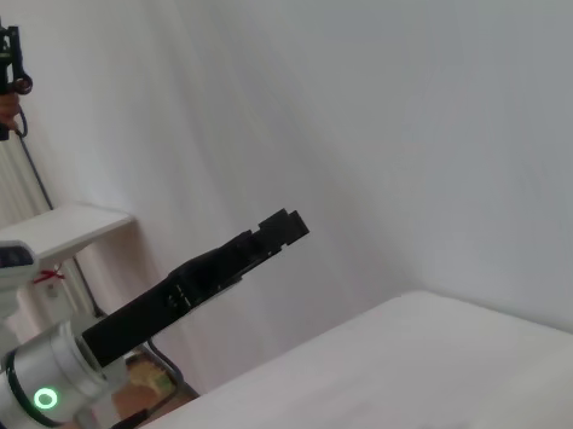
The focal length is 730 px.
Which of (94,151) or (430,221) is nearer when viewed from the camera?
(430,221)

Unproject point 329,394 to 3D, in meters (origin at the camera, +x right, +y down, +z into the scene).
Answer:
(0.045, 0.188, 0.765)

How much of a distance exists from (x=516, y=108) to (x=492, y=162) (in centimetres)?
7.3

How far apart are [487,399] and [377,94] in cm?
36.2

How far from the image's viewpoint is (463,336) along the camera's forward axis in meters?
0.790

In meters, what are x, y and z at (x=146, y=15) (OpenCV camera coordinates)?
(-0.244, -0.351, 1.308)

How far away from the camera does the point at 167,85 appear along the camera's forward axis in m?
1.348

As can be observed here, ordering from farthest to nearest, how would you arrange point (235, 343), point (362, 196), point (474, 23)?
1. point (235, 343)
2. point (362, 196)
3. point (474, 23)

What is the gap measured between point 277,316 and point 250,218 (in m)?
0.197

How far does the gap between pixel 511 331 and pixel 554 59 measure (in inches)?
11.74

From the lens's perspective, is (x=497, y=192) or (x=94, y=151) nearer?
(x=497, y=192)

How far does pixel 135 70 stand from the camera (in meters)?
1.457

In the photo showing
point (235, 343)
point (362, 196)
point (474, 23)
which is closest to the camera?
point (474, 23)

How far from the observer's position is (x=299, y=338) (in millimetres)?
1295

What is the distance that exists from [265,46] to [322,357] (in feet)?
1.421

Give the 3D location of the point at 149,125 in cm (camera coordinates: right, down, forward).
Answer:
(-27.8, -18.2, 151.0)

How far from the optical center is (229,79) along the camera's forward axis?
1139 millimetres

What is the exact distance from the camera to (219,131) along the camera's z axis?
4.078ft

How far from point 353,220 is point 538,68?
40.6 centimetres

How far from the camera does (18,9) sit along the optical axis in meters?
1.994

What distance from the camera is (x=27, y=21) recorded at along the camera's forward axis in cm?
196.9

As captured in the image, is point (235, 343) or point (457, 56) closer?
point (457, 56)

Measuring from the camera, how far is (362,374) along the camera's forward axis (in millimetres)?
784
